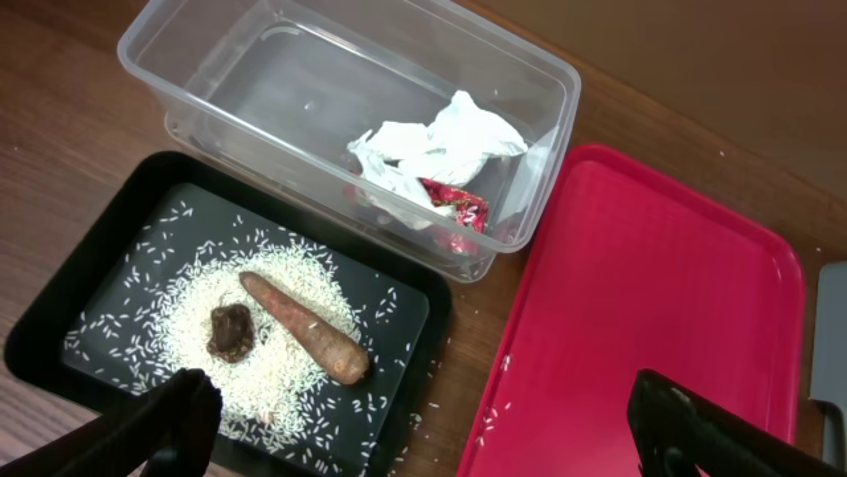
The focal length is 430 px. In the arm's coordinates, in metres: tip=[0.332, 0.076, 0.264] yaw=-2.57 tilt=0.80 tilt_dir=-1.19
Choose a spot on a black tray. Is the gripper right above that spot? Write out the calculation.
Black tray: at (172, 180)
Going straight down, the gripper lands at: (356, 385)
Error right in the picture ~ -0.165 m
Error up in the picture ~ 0.162 m
Picture right, in the arm's axes = (cos(yaw), sin(yaw)) = (cos(-2.57), sin(-2.57)) = (-0.841, -0.541)
Picture up, in the arm's axes = (-sin(yaw), cos(yaw)) = (0.541, -0.841)
Move = error right * picture right + error up * picture up = -0.165 * (-0.841, -0.541) + 0.162 * (0.541, -0.841) = (0.226, -0.047) m
Target = tip + move = (0.332, 0.076) + (0.226, -0.047) = (0.558, 0.029) m
Distance to move = sqrt(0.226**2 + (-0.047)**2) = 0.231 m
Lined up (within 0.02 m)? 0.231 >= 0.02, so no
